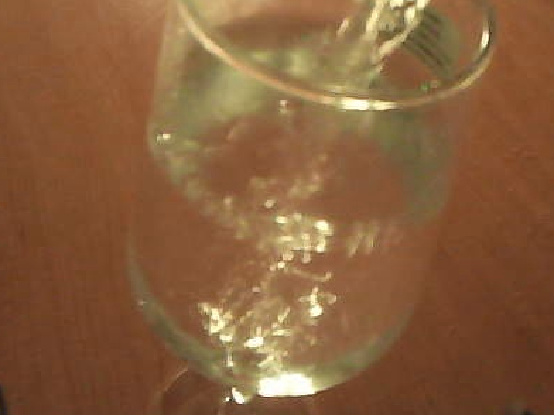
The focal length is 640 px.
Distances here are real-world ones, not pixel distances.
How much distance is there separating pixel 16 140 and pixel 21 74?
0.054m

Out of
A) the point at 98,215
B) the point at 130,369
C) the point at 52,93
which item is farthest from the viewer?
the point at 52,93

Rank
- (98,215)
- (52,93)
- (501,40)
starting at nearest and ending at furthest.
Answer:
(98,215) < (52,93) < (501,40)

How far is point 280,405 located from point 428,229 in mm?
130

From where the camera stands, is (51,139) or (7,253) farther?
(51,139)

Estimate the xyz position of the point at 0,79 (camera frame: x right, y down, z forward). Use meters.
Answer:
(-0.163, -0.076, 0.387)

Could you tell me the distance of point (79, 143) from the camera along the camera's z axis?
36.7 centimetres

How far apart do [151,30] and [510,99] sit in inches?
10.02

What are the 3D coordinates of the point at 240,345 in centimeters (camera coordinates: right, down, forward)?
(-0.8, 3.1, 14.9)

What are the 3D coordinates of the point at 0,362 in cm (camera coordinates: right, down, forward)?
(-11.8, 6.6, 28.9)

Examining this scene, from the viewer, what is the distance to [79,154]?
36.2 cm

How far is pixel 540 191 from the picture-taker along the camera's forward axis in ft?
1.291

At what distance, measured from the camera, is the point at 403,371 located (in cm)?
30.9

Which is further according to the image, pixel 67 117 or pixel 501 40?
pixel 501 40

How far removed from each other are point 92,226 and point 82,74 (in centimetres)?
11.5

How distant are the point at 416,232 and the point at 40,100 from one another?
0.754 ft

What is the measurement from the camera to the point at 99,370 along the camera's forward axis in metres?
0.292

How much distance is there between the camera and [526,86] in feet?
1.491

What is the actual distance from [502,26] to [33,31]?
0.349 metres

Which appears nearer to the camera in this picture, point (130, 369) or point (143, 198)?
point (130, 369)

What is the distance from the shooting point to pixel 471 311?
0.335 meters

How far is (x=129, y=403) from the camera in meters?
0.286

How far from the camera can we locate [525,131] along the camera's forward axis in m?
0.424
